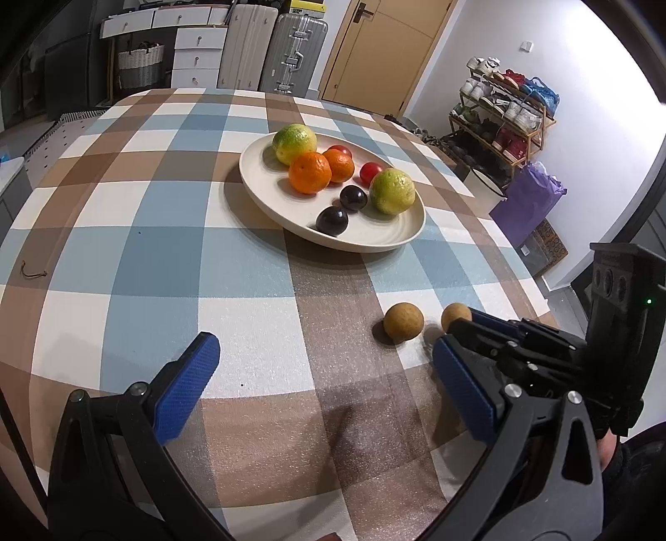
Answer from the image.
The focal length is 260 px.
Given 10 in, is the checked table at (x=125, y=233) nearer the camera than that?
yes
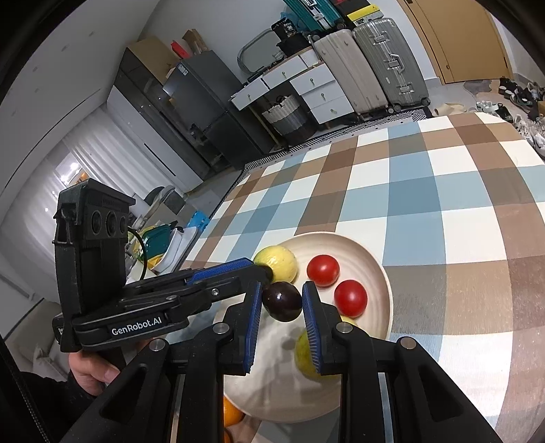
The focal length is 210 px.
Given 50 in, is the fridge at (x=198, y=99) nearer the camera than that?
no
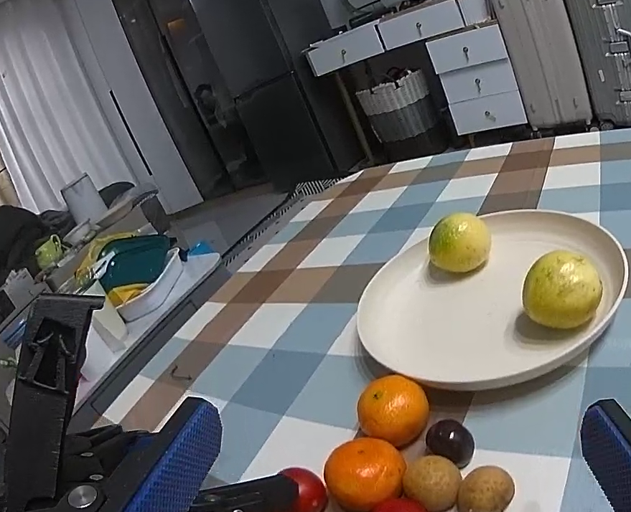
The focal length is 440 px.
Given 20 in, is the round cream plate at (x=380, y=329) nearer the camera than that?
yes
